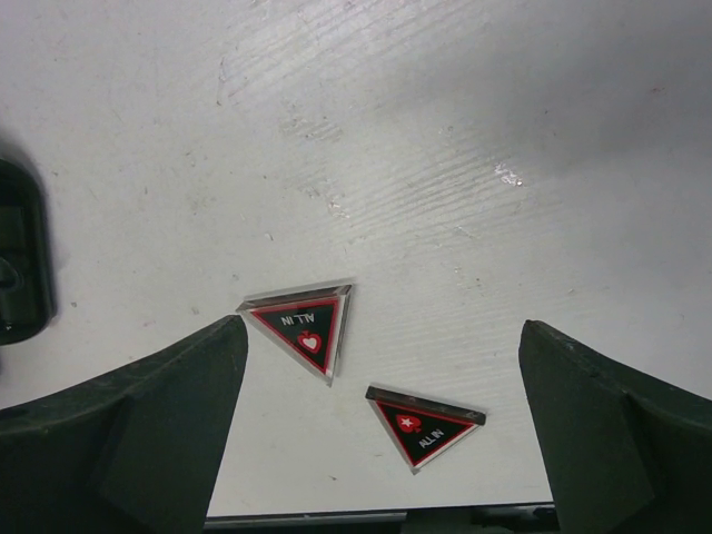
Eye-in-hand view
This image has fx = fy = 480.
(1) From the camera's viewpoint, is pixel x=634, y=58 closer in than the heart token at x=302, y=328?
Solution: Yes
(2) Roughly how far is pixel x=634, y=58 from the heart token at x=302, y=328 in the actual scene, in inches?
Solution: They're about 7.9 inches apart.
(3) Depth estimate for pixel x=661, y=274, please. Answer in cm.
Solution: It's about 20.1 centimetres away.
